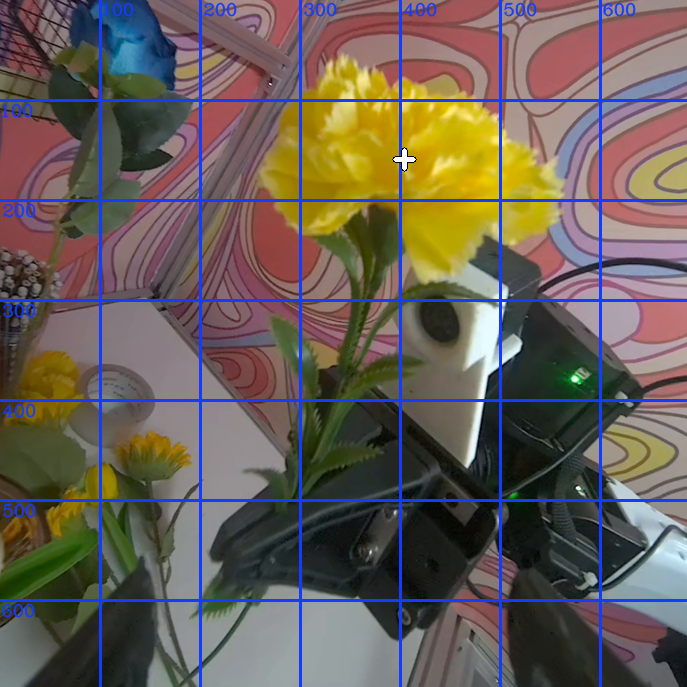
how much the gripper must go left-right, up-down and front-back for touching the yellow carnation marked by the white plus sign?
1.6 centimeters to the right, 7.3 centimeters up, 3.9 centimeters forward

